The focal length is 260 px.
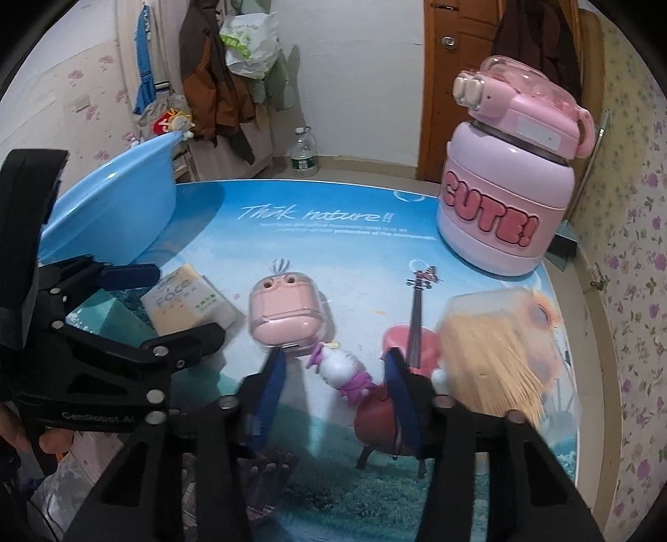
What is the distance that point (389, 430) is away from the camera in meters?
0.109

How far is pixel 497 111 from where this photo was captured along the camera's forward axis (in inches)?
3.98

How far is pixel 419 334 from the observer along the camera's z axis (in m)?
0.145

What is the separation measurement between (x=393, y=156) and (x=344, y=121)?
37.6cm

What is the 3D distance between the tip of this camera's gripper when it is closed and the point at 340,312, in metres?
0.037

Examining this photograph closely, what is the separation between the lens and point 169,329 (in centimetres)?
12.6

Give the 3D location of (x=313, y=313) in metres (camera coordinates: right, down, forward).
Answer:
(-0.010, 0.014, 0.129)

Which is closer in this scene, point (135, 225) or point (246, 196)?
point (135, 225)

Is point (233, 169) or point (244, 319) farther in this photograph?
point (233, 169)

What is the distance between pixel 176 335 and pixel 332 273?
0.112 meters

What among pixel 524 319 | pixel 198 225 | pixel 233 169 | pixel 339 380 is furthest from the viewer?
pixel 233 169

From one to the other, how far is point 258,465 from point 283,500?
2.2 centimetres

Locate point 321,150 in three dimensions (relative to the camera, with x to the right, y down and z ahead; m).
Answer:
(-0.086, -0.899, 1.520)

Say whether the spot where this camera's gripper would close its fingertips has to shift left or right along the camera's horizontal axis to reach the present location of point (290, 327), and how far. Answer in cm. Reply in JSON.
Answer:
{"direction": "left", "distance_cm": 2.2}

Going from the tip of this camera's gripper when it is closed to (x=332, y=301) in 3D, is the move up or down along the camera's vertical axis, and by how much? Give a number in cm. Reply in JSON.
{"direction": "up", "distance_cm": 2.7}

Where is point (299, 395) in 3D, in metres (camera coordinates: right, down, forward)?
(-0.018, 0.057, 0.124)

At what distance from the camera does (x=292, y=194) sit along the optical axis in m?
0.273

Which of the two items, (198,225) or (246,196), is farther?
(246,196)

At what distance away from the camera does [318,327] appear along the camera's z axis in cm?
12.7

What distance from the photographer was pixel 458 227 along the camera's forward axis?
170 millimetres

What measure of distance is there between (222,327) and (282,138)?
68.85 inches

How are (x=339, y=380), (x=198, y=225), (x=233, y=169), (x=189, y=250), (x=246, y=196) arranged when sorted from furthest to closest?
(x=233, y=169), (x=246, y=196), (x=198, y=225), (x=189, y=250), (x=339, y=380)

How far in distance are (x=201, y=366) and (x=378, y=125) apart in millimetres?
1559

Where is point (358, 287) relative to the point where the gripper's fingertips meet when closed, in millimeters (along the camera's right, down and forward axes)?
(15, -36, 44)

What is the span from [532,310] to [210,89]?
1234 mm

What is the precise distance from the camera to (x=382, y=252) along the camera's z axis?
19.7cm

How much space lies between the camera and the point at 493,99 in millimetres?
95
